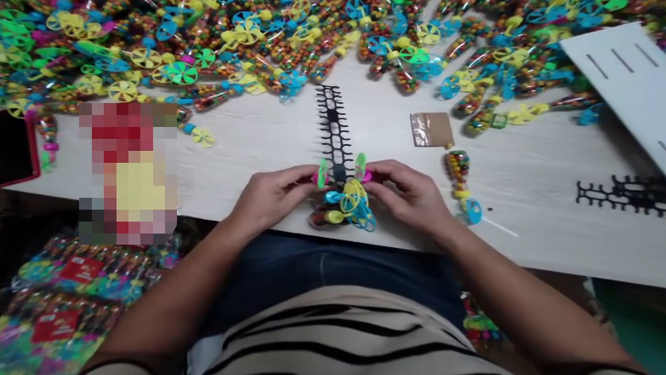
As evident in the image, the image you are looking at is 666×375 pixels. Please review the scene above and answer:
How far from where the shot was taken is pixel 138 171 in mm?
480

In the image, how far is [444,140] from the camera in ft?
1.323

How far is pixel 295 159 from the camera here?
390mm

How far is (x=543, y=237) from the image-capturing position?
1.386 feet

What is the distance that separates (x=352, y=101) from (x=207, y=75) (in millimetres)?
236

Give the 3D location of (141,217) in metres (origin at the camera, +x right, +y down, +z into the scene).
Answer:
(-0.275, 0.056, 0.374)

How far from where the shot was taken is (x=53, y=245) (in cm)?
64.5

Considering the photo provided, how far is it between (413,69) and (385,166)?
236 mm

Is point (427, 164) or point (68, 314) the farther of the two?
point (68, 314)

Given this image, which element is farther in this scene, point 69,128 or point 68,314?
point 68,314

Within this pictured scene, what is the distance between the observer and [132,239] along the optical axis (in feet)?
1.239

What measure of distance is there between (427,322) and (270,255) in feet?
0.723

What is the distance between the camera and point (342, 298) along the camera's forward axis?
0.343 meters

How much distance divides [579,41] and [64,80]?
79.5 cm

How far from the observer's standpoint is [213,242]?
0.935 feet

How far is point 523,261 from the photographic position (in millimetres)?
421

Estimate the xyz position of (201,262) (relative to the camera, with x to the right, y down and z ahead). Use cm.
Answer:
(-13.2, 9.7, 28.0)

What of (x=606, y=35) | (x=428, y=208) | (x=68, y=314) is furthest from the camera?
(x=68, y=314)

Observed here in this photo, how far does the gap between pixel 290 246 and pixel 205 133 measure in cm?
26.2

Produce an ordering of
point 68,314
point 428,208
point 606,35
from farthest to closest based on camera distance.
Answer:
point 68,314
point 606,35
point 428,208

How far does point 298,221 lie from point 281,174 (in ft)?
0.431

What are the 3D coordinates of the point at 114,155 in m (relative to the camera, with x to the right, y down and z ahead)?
(-0.407, -0.077, 0.452)
